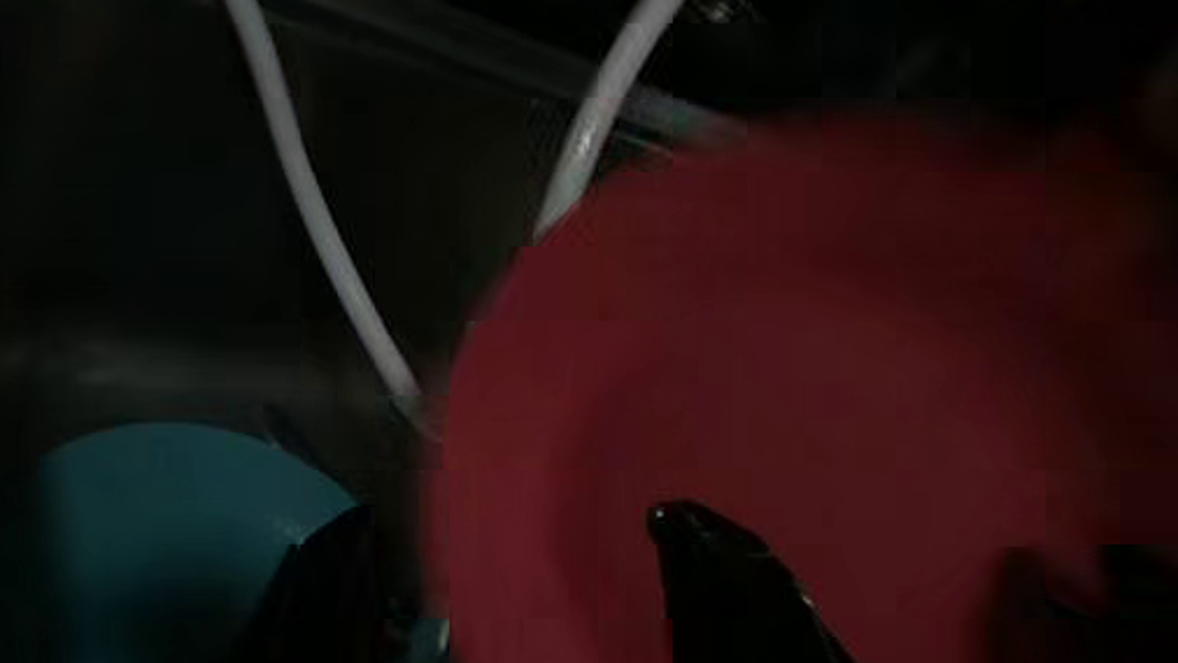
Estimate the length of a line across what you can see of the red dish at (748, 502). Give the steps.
True size ≈ 15.9 cm
Edges: (439, 455), (1093, 555)
Size in pixels = sqrt((1093 - 439)^2 + (555 - 455)^2) = 662 px
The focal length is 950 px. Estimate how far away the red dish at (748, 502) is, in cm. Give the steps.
Depth = focal length * true size / size in pixels = 950 * 15.9 / 662 = 22.8 cm
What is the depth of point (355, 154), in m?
0.38
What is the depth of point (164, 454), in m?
0.41
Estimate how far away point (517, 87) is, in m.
0.39
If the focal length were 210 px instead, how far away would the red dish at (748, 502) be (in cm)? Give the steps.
Depth = focal length * true size / size in pixels = 210 * 15.9 / 662 = 5.0 cm
